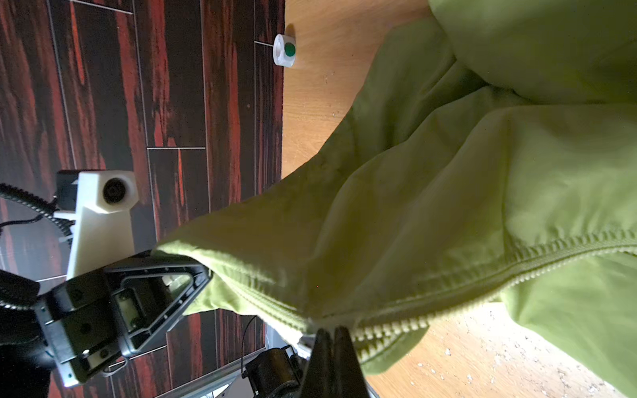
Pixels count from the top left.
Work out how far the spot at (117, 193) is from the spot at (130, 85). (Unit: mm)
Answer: 392 mm
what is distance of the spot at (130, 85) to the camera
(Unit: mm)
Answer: 518 mm
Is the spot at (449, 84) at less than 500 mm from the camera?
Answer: Yes
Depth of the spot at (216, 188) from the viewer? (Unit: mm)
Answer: 660 mm
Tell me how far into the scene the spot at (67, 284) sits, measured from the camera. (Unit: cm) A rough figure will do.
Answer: 19 cm
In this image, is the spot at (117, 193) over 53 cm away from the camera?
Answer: No
